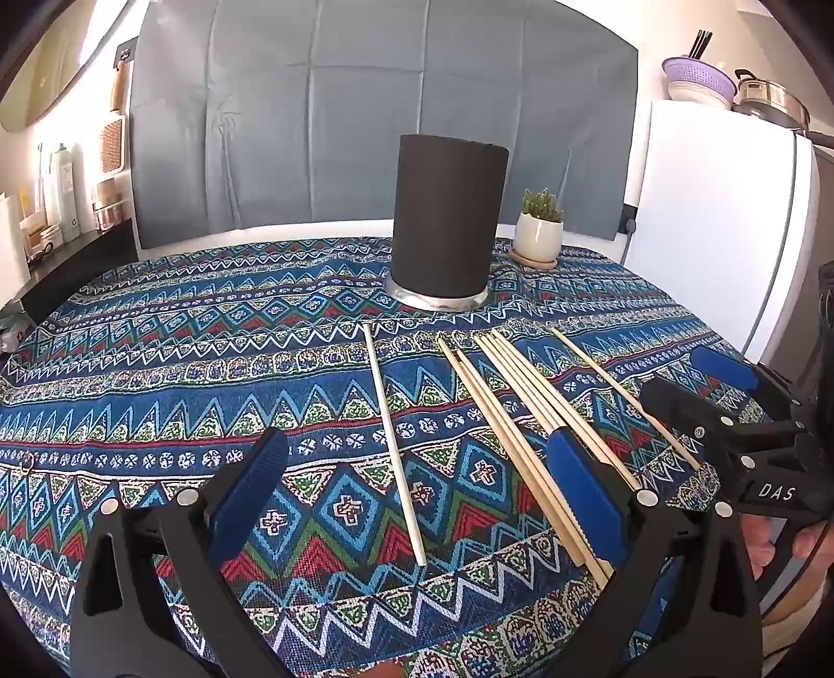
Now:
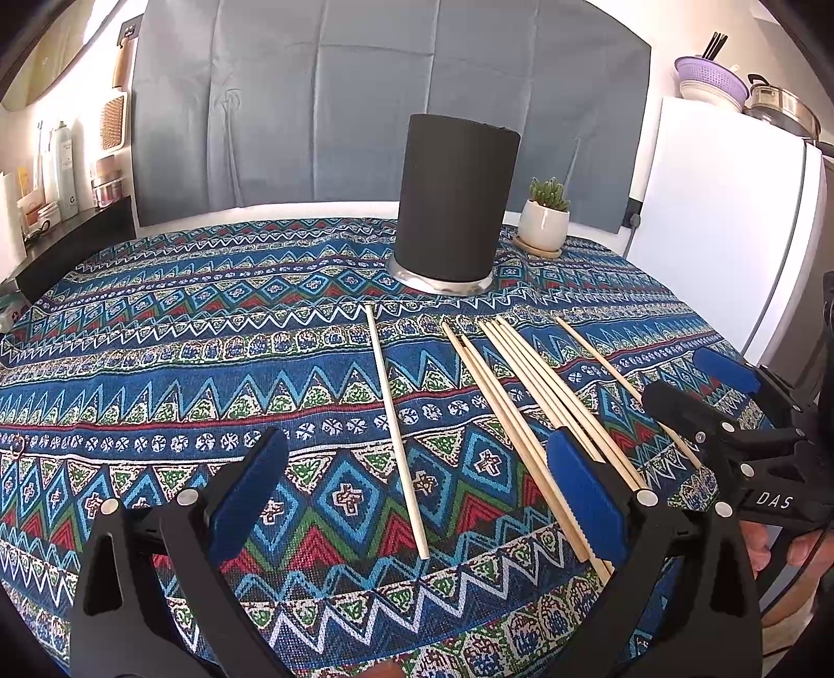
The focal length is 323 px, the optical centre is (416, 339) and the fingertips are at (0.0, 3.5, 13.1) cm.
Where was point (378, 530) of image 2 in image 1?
[377, 538]
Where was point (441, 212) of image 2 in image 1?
[432, 231]
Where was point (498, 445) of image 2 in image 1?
[492, 455]
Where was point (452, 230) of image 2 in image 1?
[445, 248]
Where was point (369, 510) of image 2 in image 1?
[368, 520]
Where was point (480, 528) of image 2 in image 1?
[476, 535]
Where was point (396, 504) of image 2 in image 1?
[395, 514]
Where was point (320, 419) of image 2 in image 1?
[320, 435]
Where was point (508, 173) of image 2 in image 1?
[498, 189]
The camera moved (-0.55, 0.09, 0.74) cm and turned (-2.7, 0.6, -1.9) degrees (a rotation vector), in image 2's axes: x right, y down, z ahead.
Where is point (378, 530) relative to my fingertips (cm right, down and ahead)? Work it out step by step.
In image 1: (377, 538)
Lens distortion: too large to triangulate
Depth by eye ≈ 12.2 cm
Right of the camera ≈ -1.7 cm
Down from the camera ≈ 8.3 cm
Offset = (right, down, depth) - fingertips = (-1.7, 8.3, 12.2) - (0.0, 3.5, 13.1) = (-1.7, 4.8, -0.9) cm
Between the fingers? no
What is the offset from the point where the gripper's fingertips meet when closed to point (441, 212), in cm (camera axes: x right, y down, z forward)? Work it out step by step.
In image 1: (432, 231)
Lens distortion: small
With the camera's turn undone = (432, 231) rotated by (2.7, -0.6, 1.9) degrees = (433, 214)
Disparity in x = 433 - 441 = -8 px, too small to triangulate
Depth by eye ≈ 26.7 cm
Right of the camera ≈ 2.2 cm
Down from the camera ≈ -11.2 cm
Offset = (right, down, depth) - fingertips = (2.2, -11.2, 26.7) - (0.0, 3.5, 13.1) = (2.2, -14.7, 13.6) cm
Between the fingers? no
